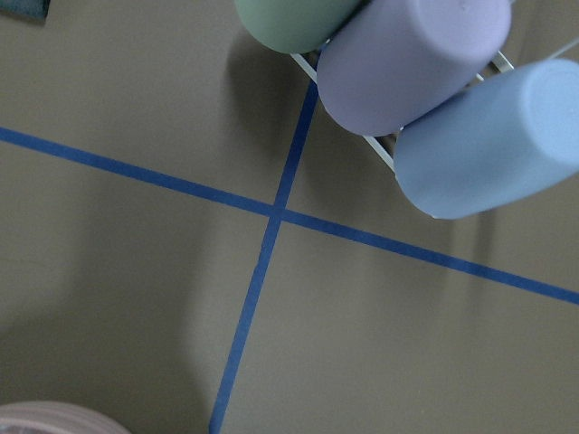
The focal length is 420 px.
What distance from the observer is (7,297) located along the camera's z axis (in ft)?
1.055

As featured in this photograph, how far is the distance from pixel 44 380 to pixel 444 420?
0.326 metres

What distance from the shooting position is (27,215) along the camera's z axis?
0.323 m

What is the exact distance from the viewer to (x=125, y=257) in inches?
12.98

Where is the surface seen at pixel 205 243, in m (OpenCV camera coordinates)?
(-0.068, 0.022, 0.335)

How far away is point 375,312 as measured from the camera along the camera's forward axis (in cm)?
34.8

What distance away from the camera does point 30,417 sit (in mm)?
239

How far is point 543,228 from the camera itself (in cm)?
36.1

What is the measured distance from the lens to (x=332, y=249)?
0.345 meters

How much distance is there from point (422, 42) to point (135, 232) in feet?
0.813

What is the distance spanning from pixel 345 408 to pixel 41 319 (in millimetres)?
252

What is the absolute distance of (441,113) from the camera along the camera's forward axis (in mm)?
240

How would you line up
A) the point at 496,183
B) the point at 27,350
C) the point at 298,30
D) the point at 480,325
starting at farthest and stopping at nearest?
1. the point at 480,325
2. the point at 27,350
3. the point at 298,30
4. the point at 496,183

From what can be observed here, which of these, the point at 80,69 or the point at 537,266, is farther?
the point at 537,266

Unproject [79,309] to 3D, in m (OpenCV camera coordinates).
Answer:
(-0.165, 0.073, 0.327)

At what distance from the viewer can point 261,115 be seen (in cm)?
33.9

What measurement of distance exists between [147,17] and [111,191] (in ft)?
0.461

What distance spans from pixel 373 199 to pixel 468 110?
137mm

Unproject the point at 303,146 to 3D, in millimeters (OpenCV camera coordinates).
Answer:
(11, -56, 342)

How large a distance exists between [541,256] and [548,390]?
0.117 m

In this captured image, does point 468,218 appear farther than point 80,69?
Yes

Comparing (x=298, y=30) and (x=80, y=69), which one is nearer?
(x=298, y=30)

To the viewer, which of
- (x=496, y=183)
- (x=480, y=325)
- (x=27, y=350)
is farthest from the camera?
(x=480, y=325)
